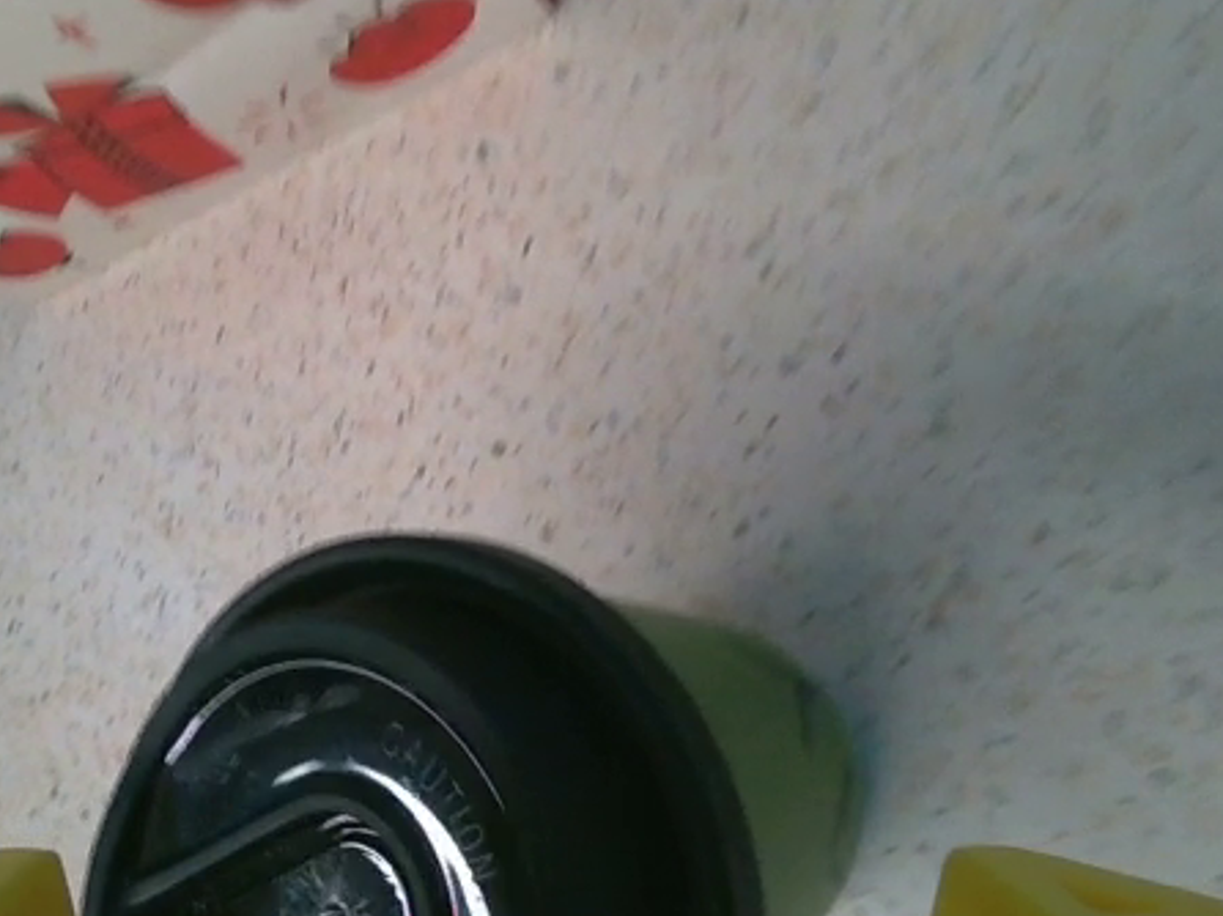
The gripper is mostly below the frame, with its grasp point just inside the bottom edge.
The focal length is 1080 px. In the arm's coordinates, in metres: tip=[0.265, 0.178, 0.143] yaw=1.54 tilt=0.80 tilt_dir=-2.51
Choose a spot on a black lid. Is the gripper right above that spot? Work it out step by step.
Black lid: pixel (429, 889)
Going straight down, the gripper lands at: (567, 876)
Error right in the picture ≈ -0.015 m
Error up in the picture ≈ -0.002 m
Picture right, in the arm's axes = (cos(yaw), sin(yaw)) = (cos(1.54), sin(1.54)) = (0.031, 1.000)
Picture up, in the arm's axes = (-sin(yaw), cos(yaw)) = (-1.000, 0.031)
Move = error right × picture right + error up × picture up = -0.015 × (0.031, 1.000) + (-0.002) × (-1.000, 0.031) = (0.002, -0.015) m
Target = tip + move = (0.265, 0.178) + (0.002, -0.015) = (0.267, 0.163) m
Length of the move = √(0.002² + (-0.015)²) = 0.015 m
Lined up (within 0.02 m)? 0.015 < 0.02, so yes
